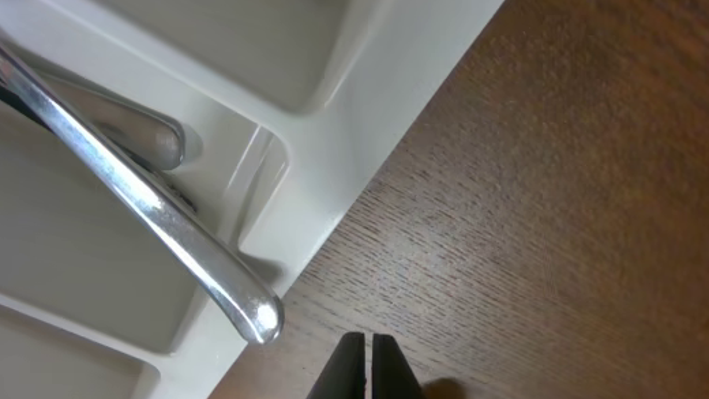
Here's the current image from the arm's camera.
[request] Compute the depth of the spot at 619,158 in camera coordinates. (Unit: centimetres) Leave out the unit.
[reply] 14.5
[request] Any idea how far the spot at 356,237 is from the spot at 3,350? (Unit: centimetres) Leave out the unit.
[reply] 17.5
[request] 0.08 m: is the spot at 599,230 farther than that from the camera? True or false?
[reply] true
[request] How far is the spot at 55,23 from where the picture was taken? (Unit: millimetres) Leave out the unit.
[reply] 135
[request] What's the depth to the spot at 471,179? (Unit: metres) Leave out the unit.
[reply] 0.155
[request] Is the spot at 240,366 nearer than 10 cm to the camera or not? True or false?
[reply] false
